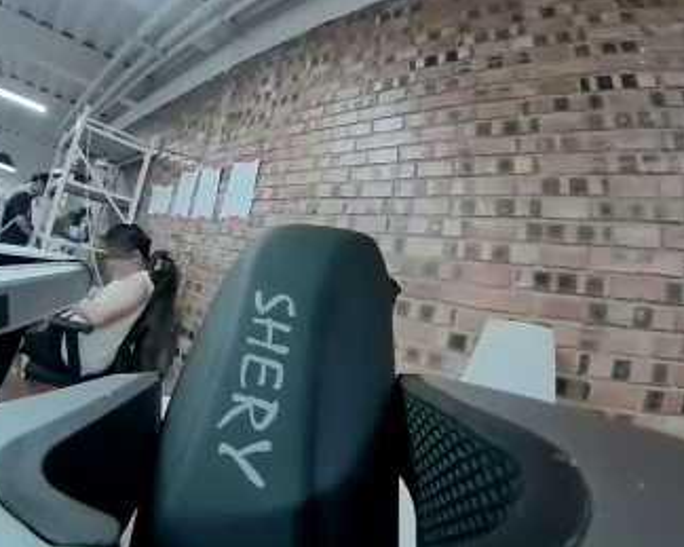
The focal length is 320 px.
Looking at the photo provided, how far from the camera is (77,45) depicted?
2078mm

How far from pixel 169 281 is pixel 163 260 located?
4.88 inches

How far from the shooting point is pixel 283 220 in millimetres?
1239

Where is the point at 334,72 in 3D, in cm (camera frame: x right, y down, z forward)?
(-0.4, -85.4, 120.4)

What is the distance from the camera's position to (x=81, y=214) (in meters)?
1.91

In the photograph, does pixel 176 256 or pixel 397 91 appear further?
pixel 176 256

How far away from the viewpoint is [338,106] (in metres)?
1.16

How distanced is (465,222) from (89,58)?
3973mm

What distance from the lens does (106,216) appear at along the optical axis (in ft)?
7.33

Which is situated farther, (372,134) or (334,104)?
(334,104)

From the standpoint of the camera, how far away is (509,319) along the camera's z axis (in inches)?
30.73

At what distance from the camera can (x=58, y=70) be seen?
81.77 inches

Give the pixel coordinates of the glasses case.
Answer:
[279, 469]

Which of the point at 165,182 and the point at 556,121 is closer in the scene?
the point at 556,121

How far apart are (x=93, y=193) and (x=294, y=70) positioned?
1.80 metres

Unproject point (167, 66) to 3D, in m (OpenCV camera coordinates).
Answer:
(-1.627, -1.986, 2.341)

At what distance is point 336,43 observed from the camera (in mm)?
1221

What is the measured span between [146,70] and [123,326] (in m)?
2.19
